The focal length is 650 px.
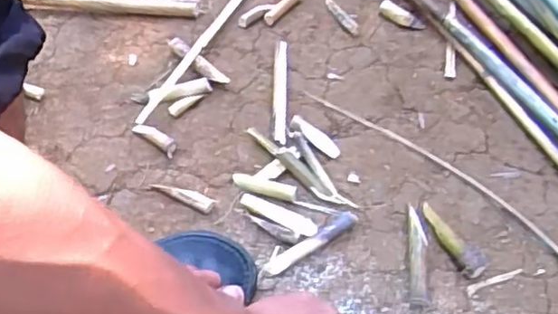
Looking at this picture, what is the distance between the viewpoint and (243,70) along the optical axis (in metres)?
0.737

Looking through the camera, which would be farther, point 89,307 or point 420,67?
point 420,67

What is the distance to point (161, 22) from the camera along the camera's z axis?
2.558ft

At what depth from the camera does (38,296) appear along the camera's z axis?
1.025 feet

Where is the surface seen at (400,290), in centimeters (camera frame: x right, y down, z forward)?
(10.8, 11.9, 58.4)

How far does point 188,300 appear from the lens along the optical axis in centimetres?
37.3

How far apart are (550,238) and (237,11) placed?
0.422 meters

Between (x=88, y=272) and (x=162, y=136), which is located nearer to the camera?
(x=88, y=272)

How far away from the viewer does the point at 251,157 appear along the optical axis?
0.660 meters

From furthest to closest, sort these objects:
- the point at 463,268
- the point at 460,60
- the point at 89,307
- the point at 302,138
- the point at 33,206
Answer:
the point at 460,60 > the point at 302,138 > the point at 463,268 > the point at 89,307 > the point at 33,206

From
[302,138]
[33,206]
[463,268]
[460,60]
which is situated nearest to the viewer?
[33,206]

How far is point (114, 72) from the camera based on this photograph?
2.403 feet

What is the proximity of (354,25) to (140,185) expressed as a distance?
0.314 m

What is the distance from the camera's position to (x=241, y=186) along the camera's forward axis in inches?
25.10

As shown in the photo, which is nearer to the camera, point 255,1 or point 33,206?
point 33,206

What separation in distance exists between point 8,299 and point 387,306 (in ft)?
1.177

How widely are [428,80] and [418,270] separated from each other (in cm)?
23.0

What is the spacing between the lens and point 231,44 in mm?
752

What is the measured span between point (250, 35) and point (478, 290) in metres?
0.378

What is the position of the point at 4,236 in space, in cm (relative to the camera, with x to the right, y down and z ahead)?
(-12.4, 3.6, 29.1)

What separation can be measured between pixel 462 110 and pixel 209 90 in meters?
0.272

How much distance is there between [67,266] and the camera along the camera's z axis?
0.314 m

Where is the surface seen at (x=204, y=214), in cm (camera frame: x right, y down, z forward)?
(-7.2, 5.5, 62.6)
